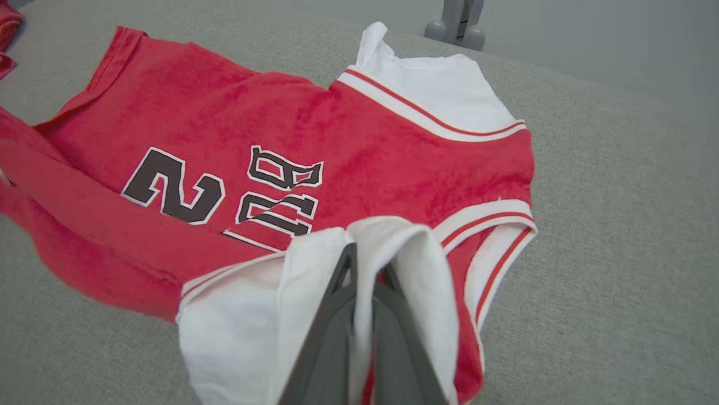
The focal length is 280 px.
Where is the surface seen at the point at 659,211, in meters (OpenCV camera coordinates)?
(0.221, 0.007, 0.192)

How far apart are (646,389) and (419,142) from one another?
192 mm

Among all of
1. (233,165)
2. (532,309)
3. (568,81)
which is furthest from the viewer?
(568,81)

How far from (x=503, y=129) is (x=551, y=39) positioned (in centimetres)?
38.1

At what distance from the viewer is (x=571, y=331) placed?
5.99 inches

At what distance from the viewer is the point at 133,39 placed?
0.814 feet

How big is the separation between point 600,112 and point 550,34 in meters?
0.281

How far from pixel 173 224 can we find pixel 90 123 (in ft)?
0.553

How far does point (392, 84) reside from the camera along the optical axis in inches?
8.50

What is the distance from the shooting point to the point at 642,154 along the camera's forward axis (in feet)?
0.722

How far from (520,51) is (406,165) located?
1.474ft

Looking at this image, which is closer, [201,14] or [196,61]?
[196,61]

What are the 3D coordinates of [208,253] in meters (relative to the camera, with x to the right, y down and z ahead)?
(-0.070, 0.024, 0.129)

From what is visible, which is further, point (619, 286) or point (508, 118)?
point (508, 118)

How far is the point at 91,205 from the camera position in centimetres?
14.2

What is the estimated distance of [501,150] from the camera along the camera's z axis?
7.23 inches

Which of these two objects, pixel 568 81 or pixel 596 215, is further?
pixel 568 81

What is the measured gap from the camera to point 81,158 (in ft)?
0.673

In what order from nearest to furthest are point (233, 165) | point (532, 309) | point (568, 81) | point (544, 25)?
point (532, 309) < point (233, 165) < point (568, 81) < point (544, 25)

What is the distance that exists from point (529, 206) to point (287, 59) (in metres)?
0.240

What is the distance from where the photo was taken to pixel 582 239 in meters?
0.178

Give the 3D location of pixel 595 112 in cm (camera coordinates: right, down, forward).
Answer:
(21.5, -8.1, 24.4)

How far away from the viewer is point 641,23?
36.5cm
